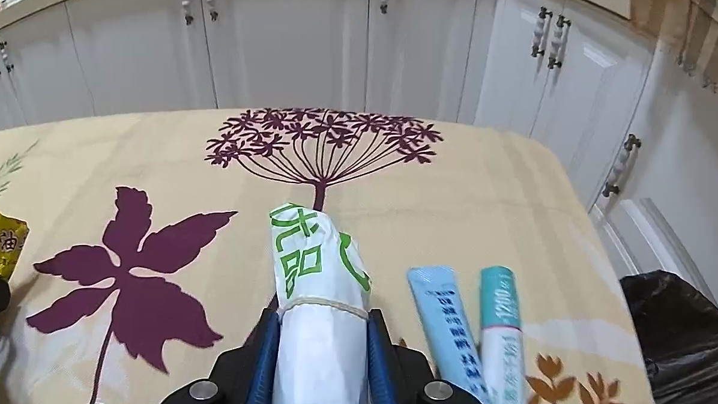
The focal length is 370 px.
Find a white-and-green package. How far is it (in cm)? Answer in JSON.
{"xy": [320, 396], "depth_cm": 8.9}
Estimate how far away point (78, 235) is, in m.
0.20
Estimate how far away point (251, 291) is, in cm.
16.9
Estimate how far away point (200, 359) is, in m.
0.14
